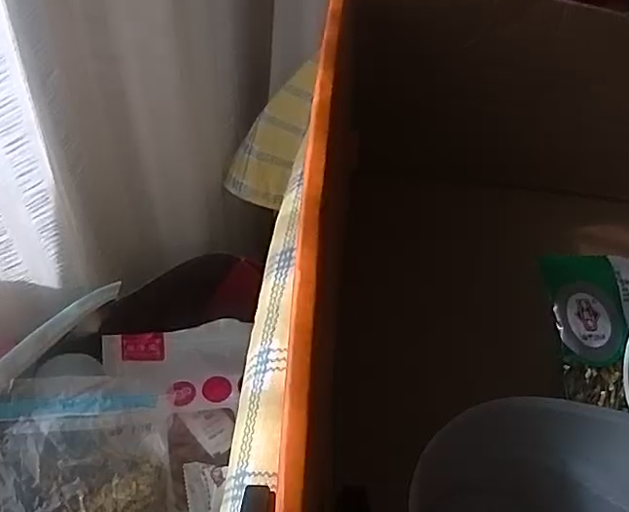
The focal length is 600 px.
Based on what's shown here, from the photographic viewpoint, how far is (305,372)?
104mm

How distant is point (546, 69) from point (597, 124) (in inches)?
1.36

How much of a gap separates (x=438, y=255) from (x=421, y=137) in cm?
5.3

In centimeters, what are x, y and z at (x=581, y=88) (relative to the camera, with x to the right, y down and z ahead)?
(11.0, -7.5, 22.9)

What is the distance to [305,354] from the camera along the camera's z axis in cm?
10.5

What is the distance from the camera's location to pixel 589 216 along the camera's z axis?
9.92 inches

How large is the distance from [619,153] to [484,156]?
0.204ft

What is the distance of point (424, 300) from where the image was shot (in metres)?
0.221

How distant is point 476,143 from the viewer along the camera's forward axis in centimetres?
25.2

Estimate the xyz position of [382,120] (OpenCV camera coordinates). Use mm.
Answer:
(28, -57, 243)

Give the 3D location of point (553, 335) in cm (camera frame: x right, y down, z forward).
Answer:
(9.2, 2.8, 21.7)

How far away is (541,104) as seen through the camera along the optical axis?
0.777 feet

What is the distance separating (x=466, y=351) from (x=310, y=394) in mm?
122

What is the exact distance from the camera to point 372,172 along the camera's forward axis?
25.9 centimetres

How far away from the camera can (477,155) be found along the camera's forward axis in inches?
10.04

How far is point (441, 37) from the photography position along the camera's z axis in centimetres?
21.9
